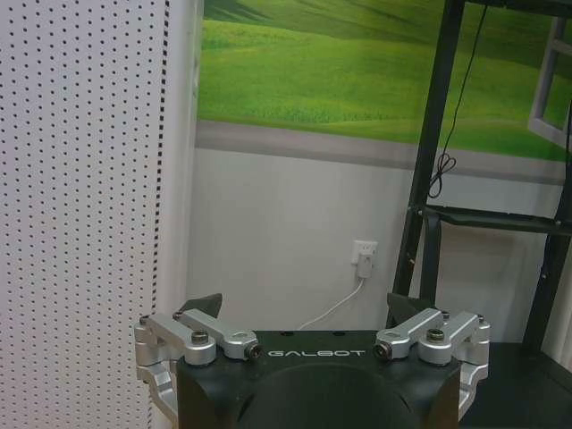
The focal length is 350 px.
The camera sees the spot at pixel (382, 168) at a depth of 1145 mm.
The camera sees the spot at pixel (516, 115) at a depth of 1166 mm.
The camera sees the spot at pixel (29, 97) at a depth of 504 mm.
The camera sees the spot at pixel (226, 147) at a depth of 1067 mm.
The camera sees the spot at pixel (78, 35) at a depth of 497 mm.
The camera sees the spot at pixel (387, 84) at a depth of 1089 mm.
